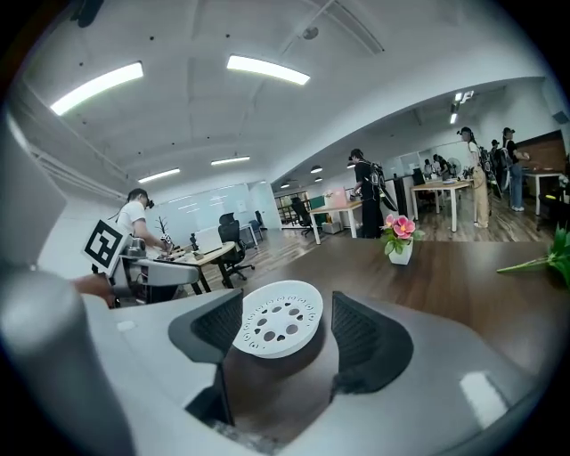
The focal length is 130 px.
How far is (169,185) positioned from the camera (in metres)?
3.78

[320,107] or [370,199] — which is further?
[320,107]

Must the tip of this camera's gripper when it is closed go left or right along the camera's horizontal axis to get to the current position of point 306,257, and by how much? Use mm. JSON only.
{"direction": "right", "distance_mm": 93}

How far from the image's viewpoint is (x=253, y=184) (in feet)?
18.43

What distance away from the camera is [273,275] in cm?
52.5

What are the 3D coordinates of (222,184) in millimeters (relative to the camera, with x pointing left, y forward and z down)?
(2520, 4746, -1631)

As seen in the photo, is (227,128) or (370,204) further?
(227,128)

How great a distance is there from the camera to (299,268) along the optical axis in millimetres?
521

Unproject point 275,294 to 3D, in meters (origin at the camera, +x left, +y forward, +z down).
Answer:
(0.035, 0.358, 0.191)

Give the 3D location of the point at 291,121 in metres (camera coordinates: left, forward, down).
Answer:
(-0.114, 3.387, -3.133)

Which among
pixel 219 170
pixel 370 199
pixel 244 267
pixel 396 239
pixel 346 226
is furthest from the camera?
pixel 219 170

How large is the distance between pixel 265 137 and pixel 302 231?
11.736ft

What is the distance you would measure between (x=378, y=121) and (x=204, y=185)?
5.45 m

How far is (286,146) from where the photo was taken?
4.04 meters

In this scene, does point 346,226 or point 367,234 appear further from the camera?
point 346,226

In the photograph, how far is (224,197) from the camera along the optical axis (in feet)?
16.05

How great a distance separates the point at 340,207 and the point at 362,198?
0.41m

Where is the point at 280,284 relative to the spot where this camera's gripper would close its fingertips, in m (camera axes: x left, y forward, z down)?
(0.015, 0.261, 0.111)

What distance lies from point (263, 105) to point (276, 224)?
429.4cm

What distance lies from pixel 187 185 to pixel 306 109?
15.069 ft

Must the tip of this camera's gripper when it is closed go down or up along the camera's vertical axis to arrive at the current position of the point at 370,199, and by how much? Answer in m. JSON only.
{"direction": "up", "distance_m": 0.489}

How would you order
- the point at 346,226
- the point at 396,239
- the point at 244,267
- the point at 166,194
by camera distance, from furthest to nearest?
the point at 166,194, the point at 346,226, the point at 244,267, the point at 396,239

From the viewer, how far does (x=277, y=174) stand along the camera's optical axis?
16.570ft

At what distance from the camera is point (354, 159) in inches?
81.78

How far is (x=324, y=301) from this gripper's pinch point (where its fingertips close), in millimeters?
259

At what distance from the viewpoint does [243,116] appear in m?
2.88

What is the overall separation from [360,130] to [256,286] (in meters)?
3.20
